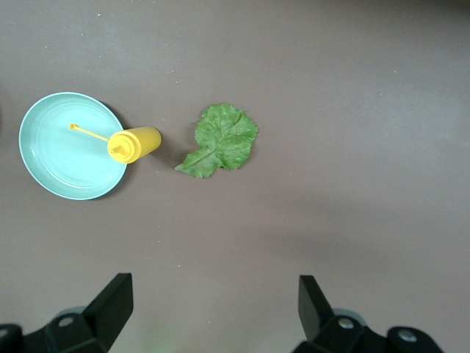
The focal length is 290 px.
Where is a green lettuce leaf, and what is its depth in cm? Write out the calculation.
Position in the image: (225, 134)
Endpoints: (204, 177), (237, 109)
Size in pixels = sqrt((237 - 204)**2 + (177 - 109)**2) = 76 px
Actual size ~ 14.5 cm
Distance = focal length * actual size / size in pixels = 290 * 14.5 / 76 = 55.3 cm
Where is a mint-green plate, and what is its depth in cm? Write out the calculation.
Position in the image: (70, 162)
Endpoints: (66, 92), (76, 199)
Size in pixels = sqrt((76 - 66)**2 + (199 - 92)**2) = 107 px
Actual size ~ 19.7 cm
Distance = focal length * actual size / size in pixels = 290 * 19.7 / 107 = 53.4 cm
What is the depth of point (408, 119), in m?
0.54
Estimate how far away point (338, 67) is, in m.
0.52
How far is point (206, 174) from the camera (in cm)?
55.7
